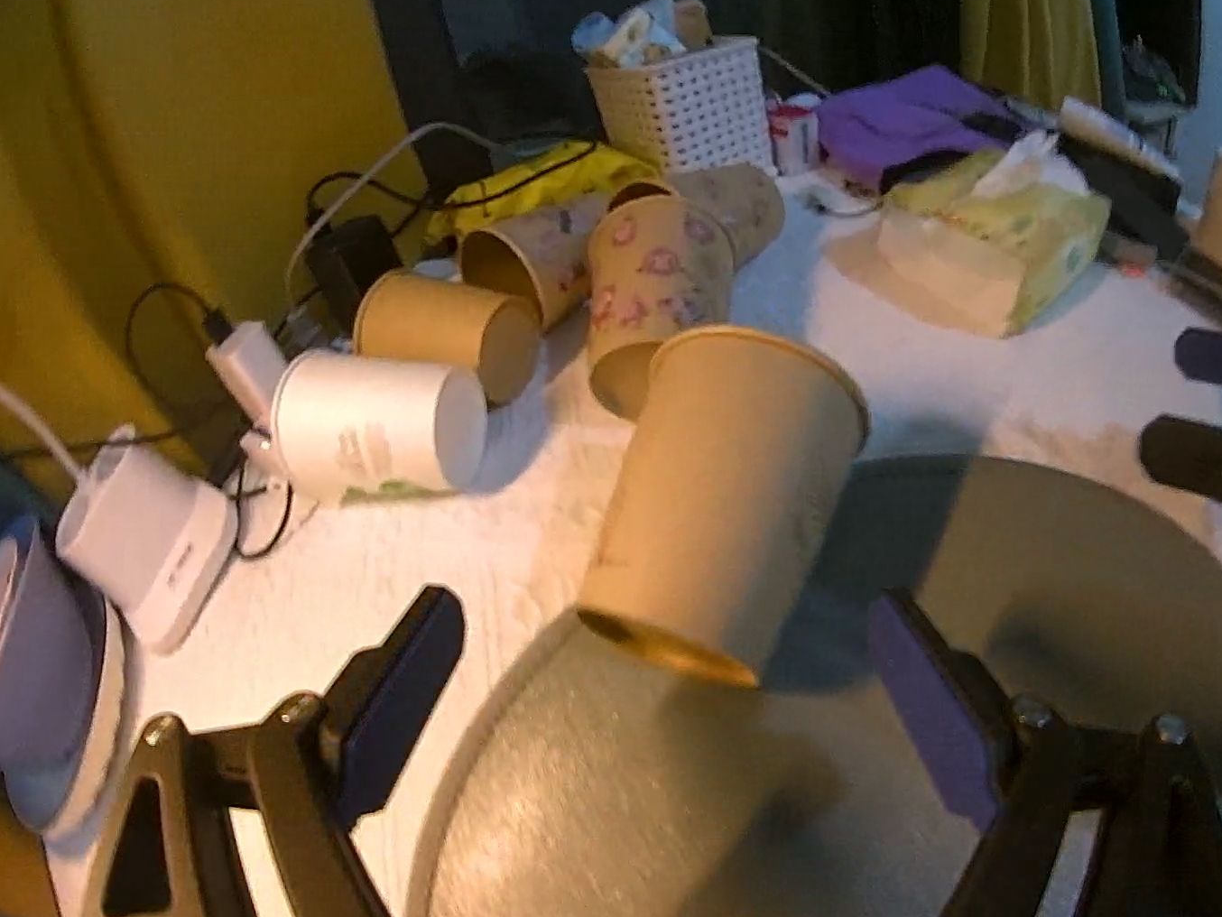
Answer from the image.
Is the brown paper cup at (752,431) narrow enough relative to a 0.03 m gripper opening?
No.
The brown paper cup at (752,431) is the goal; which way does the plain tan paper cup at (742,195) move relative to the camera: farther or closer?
Closer.
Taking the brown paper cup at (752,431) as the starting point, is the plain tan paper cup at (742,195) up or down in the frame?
Up.
